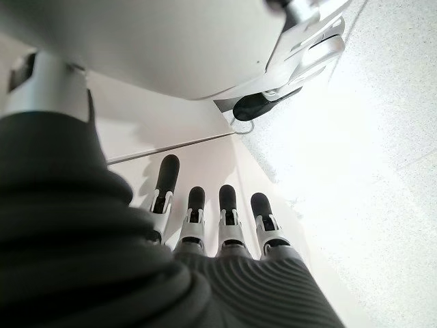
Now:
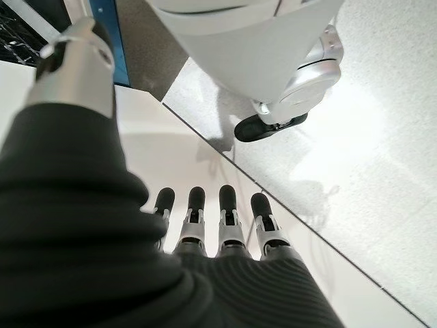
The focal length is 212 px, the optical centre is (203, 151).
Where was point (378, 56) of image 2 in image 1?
[377, 30]
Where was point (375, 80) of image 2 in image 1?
[367, 54]
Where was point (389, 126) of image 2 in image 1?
[366, 101]
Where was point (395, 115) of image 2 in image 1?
[374, 92]
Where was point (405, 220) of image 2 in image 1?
[354, 192]
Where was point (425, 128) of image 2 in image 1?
[397, 109]
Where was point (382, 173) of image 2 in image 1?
[347, 145]
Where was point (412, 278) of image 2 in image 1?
[345, 246]
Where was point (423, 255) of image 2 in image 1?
[361, 227]
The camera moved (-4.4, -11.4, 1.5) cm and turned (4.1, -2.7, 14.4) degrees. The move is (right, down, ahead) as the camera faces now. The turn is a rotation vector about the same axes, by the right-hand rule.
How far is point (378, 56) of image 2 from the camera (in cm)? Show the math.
Same point in image 1: (377, 30)
Lens distortion: too large to triangulate
Depth ~ 46.1 cm
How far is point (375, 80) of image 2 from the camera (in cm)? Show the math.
Same point in image 1: (367, 54)
Lens distortion: too large to triangulate
Depth ~ 46.8 cm
